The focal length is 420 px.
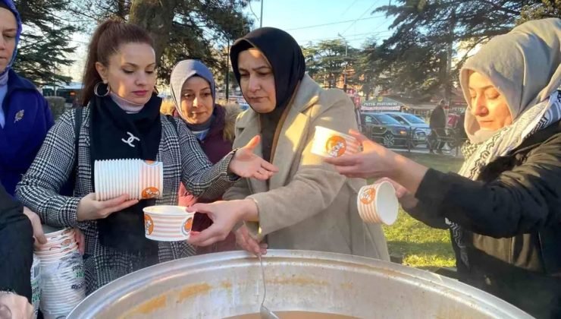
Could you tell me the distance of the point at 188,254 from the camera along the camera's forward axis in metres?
1.65

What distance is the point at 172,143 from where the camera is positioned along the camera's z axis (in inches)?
65.6

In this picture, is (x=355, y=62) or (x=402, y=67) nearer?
(x=402, y=67)

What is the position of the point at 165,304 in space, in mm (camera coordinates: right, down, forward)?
(-297, 376, 1083)

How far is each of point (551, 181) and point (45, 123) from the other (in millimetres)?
1846

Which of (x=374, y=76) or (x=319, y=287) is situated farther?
(x=374, y=76)

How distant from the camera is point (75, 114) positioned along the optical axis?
1.57 meters

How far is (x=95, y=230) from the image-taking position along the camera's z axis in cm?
150

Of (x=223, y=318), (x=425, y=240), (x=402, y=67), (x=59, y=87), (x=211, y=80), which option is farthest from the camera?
(x=59, y=87)

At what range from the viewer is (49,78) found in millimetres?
15852

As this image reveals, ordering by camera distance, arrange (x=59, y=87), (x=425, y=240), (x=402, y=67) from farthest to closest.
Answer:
(x=59, y=87)
(x=402, y=67)
(x=425, y=240)

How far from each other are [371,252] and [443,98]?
1494 cm

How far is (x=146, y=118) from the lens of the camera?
64.0 inches

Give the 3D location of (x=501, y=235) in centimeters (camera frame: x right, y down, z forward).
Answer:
(58, 20, 111)

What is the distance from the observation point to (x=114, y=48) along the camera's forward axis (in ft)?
5.34

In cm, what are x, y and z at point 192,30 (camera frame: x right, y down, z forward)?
(-284, -419, 1357)

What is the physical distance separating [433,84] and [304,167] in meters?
14.8

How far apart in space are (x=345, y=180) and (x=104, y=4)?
15.0m

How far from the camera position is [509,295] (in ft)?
4.25

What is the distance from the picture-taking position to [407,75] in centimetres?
1513

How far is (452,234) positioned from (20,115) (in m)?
1.73

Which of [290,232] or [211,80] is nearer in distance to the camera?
[290,232]

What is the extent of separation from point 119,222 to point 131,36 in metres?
0.72
